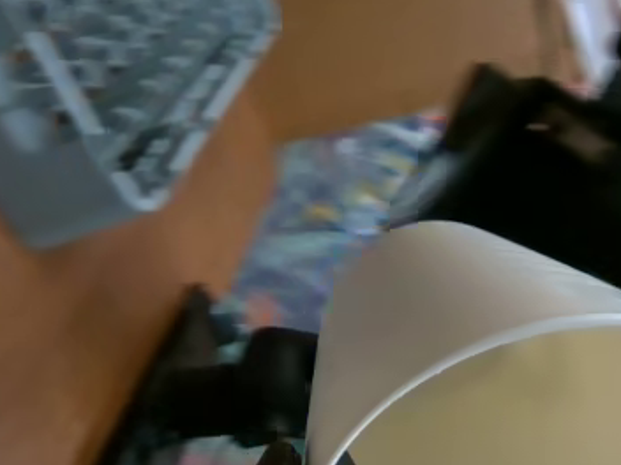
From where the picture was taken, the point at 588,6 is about 75.5 centimetres away.
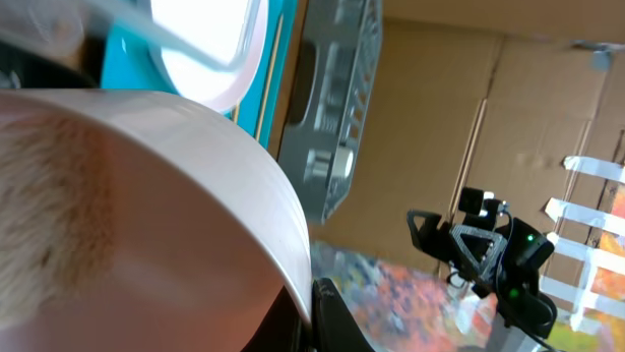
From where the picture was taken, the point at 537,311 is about 48.8 centimetres away.
